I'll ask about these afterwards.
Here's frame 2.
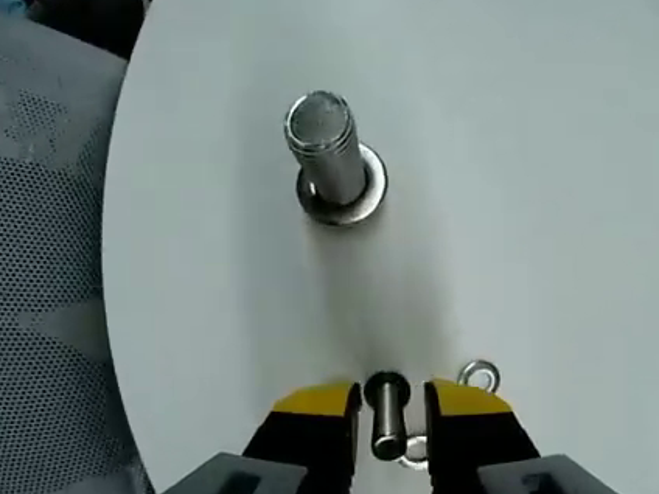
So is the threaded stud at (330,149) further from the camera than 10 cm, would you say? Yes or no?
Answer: no
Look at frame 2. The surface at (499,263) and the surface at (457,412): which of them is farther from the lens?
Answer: surface at (499,263)
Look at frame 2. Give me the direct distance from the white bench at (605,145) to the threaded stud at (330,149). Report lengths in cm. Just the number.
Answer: 15.9
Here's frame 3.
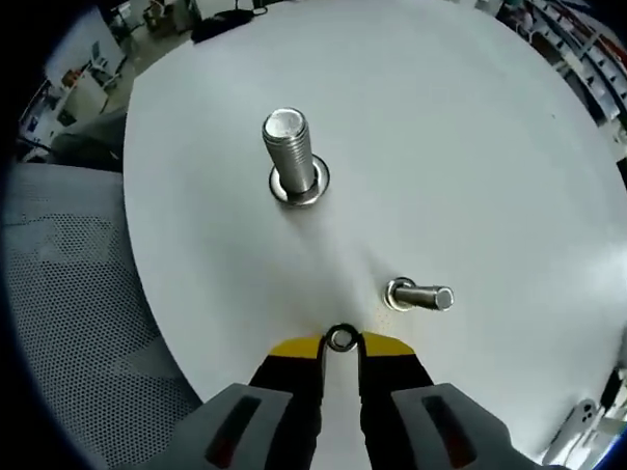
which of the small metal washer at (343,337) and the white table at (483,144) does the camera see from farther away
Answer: white table
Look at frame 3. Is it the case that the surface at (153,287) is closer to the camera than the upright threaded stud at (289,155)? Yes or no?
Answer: no
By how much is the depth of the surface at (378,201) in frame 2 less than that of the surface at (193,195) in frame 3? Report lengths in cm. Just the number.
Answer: 2.3
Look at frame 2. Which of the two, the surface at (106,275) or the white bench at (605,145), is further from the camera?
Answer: surface at (106,275)
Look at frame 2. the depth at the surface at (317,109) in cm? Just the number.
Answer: 8.1
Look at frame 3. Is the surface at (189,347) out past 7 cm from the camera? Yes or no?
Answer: yes
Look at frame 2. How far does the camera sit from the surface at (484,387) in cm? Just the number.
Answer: 12.3
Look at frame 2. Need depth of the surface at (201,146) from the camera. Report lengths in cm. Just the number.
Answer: 16.3
